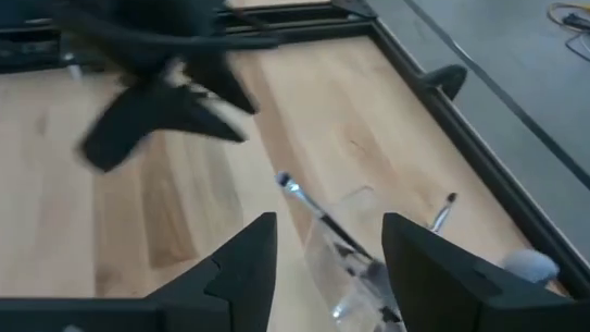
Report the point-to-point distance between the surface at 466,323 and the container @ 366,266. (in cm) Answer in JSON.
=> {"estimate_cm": 17.0}
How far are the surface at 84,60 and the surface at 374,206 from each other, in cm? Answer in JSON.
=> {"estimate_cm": 36.9}
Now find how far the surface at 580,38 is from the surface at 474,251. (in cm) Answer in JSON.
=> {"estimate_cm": 291.6}
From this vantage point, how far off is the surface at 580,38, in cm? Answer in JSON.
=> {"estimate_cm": 240.4}
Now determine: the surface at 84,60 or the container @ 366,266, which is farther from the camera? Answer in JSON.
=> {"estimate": "surface at 84,60"}
